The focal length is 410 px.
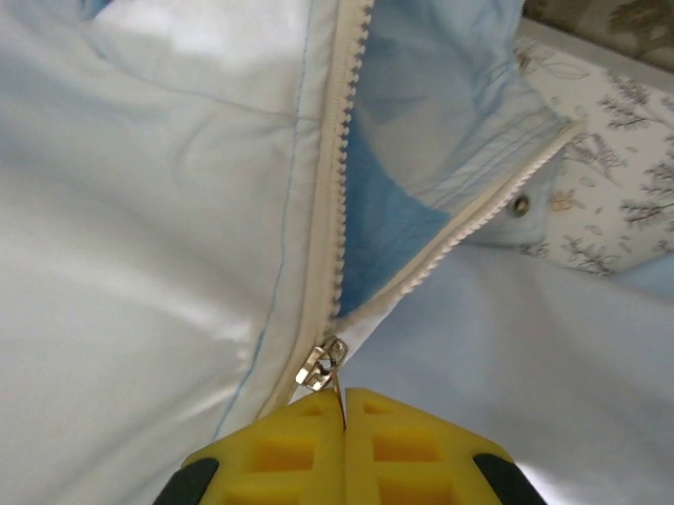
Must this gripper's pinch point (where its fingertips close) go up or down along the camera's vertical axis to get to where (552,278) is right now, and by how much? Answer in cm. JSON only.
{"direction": "up", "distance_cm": 2.4}

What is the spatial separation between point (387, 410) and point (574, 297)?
0.450 ft

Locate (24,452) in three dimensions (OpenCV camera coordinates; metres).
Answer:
(-0.126, 0.080, 0.163)

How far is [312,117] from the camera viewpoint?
0.470 feet

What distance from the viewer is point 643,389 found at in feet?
0.545

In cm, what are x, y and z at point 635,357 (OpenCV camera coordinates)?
(12.4, 4.4, 17.0)

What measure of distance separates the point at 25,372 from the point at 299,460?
0.531ft

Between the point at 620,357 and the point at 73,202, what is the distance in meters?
0.252

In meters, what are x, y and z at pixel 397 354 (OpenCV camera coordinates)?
(0.023, 0.041, 0.165)

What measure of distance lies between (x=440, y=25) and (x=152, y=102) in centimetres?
15.3

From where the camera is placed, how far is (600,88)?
19.3cm

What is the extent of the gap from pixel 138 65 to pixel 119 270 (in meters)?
0.107

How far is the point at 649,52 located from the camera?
19.4cm

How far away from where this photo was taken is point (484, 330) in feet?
0.559

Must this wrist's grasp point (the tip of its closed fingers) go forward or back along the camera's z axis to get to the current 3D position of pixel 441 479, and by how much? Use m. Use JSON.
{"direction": "back", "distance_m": 0.035}

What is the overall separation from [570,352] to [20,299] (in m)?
0.241

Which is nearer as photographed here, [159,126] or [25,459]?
[25,459]

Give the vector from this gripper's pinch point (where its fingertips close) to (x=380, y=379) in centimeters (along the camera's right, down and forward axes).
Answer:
(1.5, 1.4, 6.8)

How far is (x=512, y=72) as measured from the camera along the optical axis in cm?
20.3

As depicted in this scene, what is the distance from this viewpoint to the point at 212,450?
66 millimetres

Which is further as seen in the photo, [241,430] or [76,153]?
[76,153]

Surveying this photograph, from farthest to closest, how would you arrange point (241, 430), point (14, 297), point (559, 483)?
point (14, 297) > point (559, 483) > point (241, 430)

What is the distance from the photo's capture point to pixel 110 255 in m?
0.183

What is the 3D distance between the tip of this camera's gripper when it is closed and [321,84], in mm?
107

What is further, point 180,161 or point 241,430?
point 180,161

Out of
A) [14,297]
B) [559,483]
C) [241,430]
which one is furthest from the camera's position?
[14,297]

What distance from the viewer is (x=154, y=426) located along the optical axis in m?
0.169
